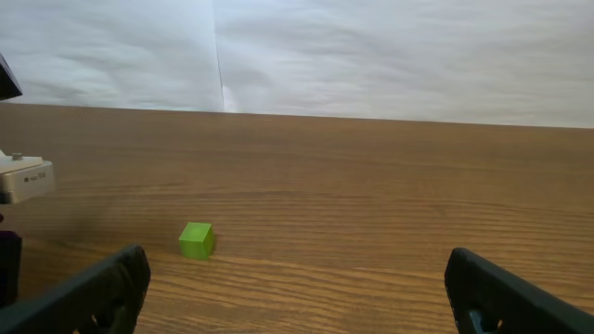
> How far must the jaws travel forward to reach the level of the small green plastic cube (mm)? Roughly is fine. Digits only.
144
> So is the small green plastic cube left of the fingers, or right of them?
left
